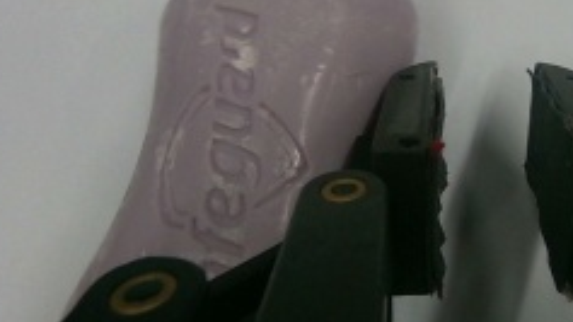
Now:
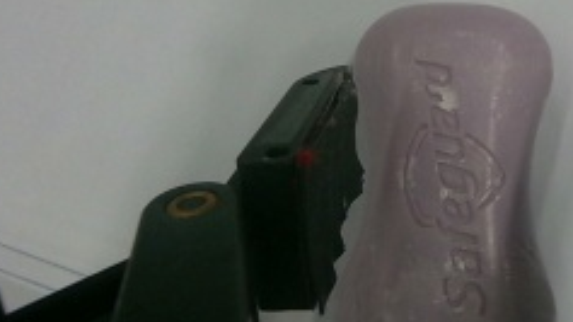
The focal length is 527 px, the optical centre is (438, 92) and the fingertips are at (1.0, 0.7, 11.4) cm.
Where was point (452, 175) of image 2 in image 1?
[228, 157]
